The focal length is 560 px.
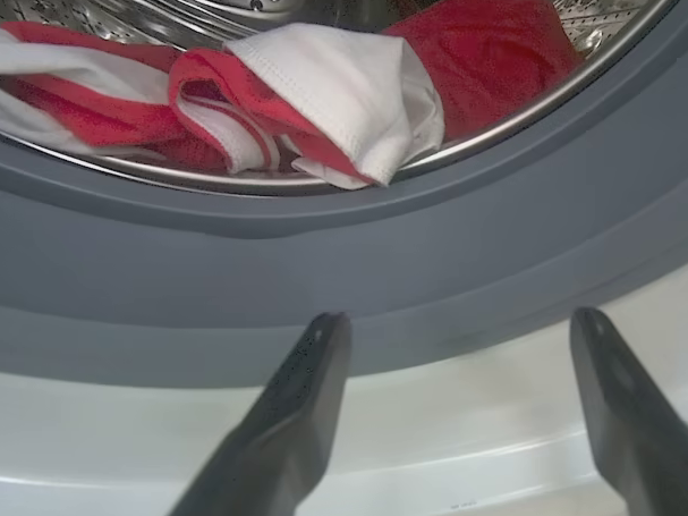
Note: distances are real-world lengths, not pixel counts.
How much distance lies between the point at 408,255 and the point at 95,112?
12.4 cm

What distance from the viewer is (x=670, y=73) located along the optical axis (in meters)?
0.13

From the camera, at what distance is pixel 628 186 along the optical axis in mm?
134

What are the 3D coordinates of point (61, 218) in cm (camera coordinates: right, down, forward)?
(-9.1, -1.3, 20.2)

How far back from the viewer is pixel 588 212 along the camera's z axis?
0.14 meters

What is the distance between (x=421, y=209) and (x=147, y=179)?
0.10m

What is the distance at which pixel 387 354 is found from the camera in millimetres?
173

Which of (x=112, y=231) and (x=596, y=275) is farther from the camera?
(x=112, y=231)

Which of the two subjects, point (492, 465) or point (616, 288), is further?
point (492, 465)

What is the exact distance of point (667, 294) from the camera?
0.487 ft

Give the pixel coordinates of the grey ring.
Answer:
[74,260]

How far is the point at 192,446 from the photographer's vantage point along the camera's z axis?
0.22 meters

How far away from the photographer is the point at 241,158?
20.8 cm

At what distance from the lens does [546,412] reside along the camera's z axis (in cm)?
19.8

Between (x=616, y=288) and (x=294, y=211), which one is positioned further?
(x=294, y=211)

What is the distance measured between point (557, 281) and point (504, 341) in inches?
1.21

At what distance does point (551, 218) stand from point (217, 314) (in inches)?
4.12

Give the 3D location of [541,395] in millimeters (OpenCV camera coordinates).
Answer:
(71, 50, 191)
